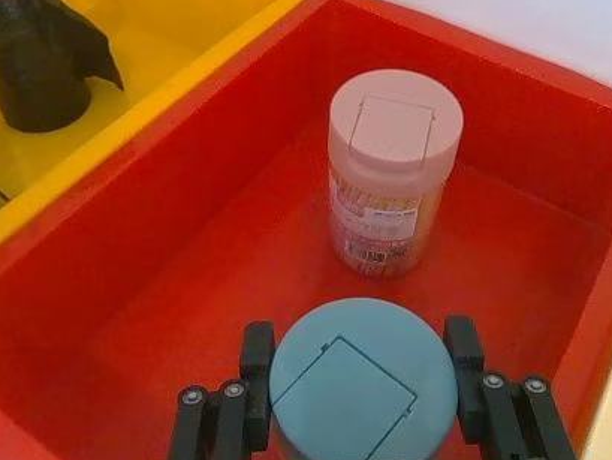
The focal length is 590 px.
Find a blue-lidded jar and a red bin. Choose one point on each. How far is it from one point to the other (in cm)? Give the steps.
Blue-lidded jar: at (349, 409), depth ≈ 14.1 cm
Red bin: at (81, 286), depth ≈ 22.1 cm
Difference across the image ≈ 10.1 cm
Depth difference = 22.1 - 14.1 = 8.0 cm
Total distance = √(difference across the image² + depth difference²) = √(10.1² + 8.0²) = 12.9 cm
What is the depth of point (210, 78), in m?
0.246
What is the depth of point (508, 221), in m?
0.286
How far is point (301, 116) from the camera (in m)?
0.310
